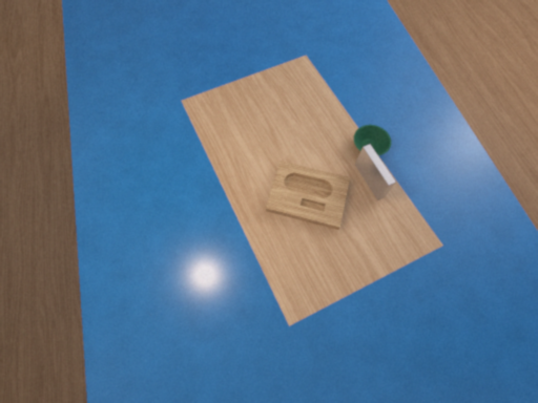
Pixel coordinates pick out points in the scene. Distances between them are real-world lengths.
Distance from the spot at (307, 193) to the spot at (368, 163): 16.5 centimeters
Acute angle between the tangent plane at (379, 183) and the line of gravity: 1 deg
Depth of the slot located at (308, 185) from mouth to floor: 1.6 centimeters
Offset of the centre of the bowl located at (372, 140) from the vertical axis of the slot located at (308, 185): 21.6 centimeters
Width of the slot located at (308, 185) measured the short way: 5.3 centimeters
